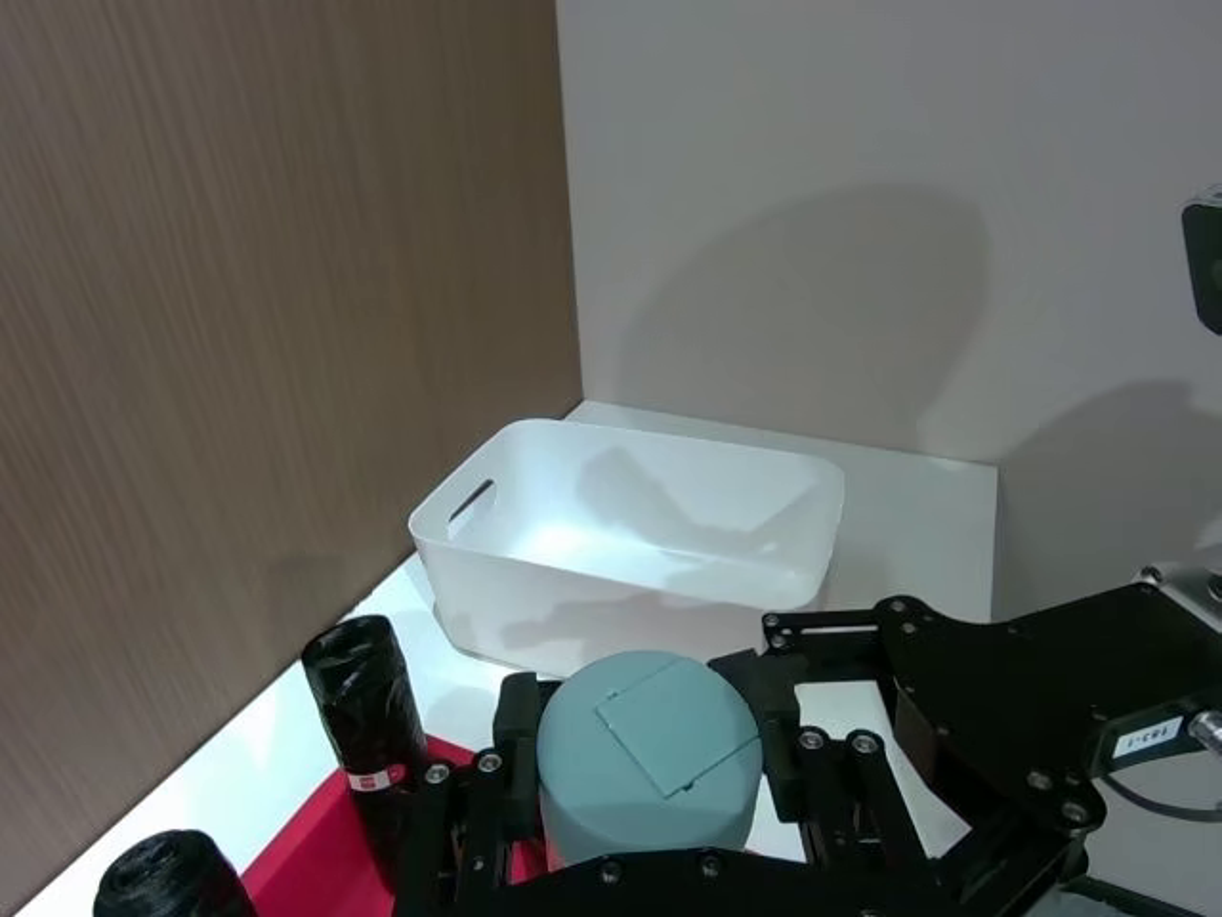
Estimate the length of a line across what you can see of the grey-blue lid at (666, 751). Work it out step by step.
True size ~ 4.9 cm
Endpoints: (539, 763), (760, 743)
Size in the image = sqrt((760 - 539)**2 + (763 - 743)**2) = 222 px
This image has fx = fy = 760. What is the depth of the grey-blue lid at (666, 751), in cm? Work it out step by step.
Depth = focal length * true size / size in the image = 760 * 4.9 / 222 = 16.8 cm
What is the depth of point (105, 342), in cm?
41.9
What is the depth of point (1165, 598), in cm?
23.3
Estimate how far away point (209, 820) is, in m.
0.479
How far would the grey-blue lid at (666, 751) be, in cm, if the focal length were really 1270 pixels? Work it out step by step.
Depth = focal length * true size / size in the image = 1270 * 4.9 / 222 = 28.0 cm
